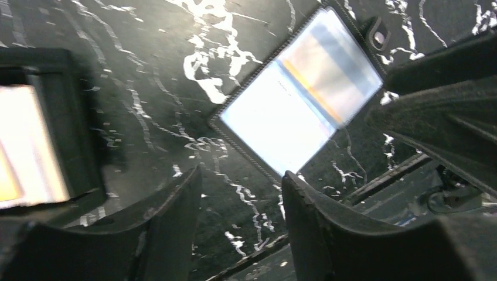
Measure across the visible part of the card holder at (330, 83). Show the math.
Real span ≈ 17.7 cm
Edge pixels: (244, 155), (379, 19)
Span in pixels = sqrt((379 - 244)^2 + (155 - 19)^2) = 192 px
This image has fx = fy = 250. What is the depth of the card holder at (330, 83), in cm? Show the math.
Distance = focal length * real span / span in pixels = 250 * 17.7 / 192 = 23.0 cm
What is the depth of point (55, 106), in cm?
17.0
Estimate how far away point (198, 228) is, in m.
0.27
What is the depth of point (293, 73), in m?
0.23
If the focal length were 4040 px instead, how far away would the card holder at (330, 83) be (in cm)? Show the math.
Distance = focal length * real span / span in pixels = 4040 * 17.7 / 192 = 372.4 cm
